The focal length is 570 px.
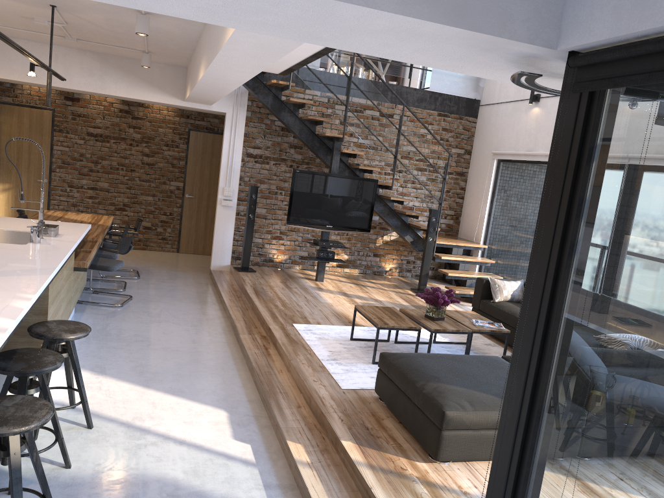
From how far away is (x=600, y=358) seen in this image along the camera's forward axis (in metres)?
1.74

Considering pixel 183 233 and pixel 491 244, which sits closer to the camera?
pixel 491 244

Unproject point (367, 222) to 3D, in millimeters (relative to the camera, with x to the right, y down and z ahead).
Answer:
(499, -496, 7969)

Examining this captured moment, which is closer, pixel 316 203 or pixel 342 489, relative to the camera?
pixel 342 489

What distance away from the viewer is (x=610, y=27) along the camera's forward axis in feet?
5.17

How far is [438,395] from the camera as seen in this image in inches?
134

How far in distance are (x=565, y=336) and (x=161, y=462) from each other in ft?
8.06

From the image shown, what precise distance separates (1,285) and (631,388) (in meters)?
3.18

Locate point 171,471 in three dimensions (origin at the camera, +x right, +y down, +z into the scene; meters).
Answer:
(-0.91, 1.21, 3.26)

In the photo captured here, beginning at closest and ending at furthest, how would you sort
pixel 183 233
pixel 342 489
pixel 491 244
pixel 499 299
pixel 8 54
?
pixel 342 489 < pixel 499 299 < pixel 8 54 < pixel 491 244 < pixel 183 233

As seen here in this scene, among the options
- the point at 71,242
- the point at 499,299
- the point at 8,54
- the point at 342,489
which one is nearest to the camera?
the point at 342,489

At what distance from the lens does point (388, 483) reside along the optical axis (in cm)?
305

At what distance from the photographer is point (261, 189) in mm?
8409

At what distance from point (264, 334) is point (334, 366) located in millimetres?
1185

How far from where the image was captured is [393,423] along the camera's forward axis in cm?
379

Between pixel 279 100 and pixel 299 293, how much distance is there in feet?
8.71

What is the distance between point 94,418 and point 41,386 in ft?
2.69

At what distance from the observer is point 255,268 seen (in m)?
8.42

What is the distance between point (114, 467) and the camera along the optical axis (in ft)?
10.6

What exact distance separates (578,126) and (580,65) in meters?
0.20

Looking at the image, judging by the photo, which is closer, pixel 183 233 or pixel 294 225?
pixel 294 225

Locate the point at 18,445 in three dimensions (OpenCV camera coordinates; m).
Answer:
(-1.30, 0.78, 2.39)

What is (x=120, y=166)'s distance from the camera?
943 centimetres
